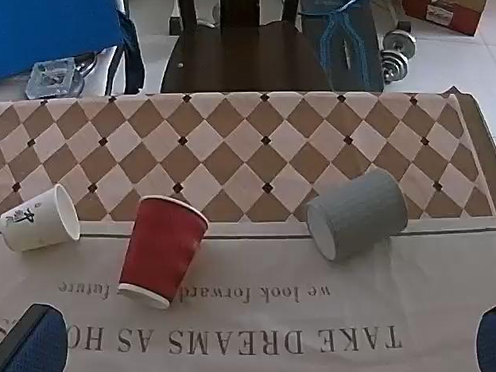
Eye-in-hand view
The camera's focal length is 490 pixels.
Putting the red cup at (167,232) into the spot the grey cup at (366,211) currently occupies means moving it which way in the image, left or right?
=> right
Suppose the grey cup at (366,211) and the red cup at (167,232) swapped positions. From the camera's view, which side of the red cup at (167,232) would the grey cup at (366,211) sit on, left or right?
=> left
